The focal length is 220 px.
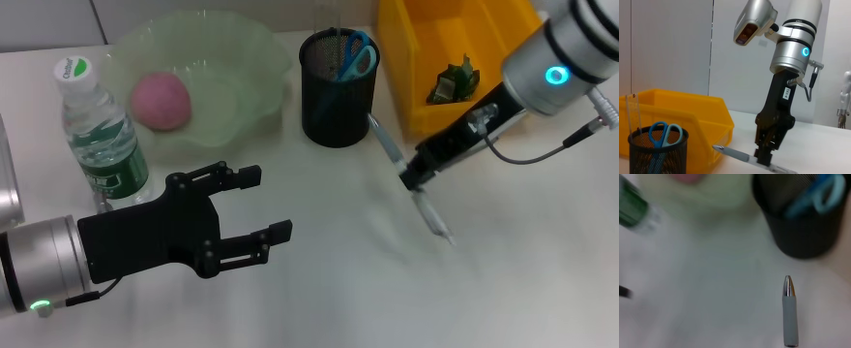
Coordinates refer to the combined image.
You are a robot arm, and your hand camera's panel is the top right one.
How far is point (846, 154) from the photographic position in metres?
0.553

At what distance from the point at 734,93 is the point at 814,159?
1.331ft

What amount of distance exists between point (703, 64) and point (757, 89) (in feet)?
0.712

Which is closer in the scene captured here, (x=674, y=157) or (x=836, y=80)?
(x=674, y=157)

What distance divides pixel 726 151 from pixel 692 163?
0.079 m

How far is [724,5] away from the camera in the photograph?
2.618 feet

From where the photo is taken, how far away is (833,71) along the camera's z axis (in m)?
2.267

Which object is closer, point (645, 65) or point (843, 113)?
point (645, 65)

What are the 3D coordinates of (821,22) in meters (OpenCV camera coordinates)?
(0.293, -0.214, 0.730)

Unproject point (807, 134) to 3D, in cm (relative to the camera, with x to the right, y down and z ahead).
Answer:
(22.3, 14.1, 66.6)

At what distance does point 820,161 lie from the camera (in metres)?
0.507

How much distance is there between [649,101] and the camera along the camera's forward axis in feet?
1.745

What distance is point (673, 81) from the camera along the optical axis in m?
0.632

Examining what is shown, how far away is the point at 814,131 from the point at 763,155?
40.5 centimetres

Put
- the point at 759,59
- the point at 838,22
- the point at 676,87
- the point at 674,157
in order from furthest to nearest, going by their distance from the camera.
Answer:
the point at 838,22 → the point at 759,59 → the point at 676,87 → the point at 674,157

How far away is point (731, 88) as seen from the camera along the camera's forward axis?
2.776ft

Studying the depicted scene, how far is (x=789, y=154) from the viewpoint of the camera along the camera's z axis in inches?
20.70

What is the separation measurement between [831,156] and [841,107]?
1.875 metres

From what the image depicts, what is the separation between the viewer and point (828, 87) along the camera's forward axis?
7.558 feet

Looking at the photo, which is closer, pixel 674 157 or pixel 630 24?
pixel 674 157

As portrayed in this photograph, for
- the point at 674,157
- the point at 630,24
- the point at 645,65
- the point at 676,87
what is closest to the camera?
the point at 674,157

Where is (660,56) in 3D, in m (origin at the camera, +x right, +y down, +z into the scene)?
(-0.183, -0.080, 0.562)

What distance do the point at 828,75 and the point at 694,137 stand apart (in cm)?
217.8
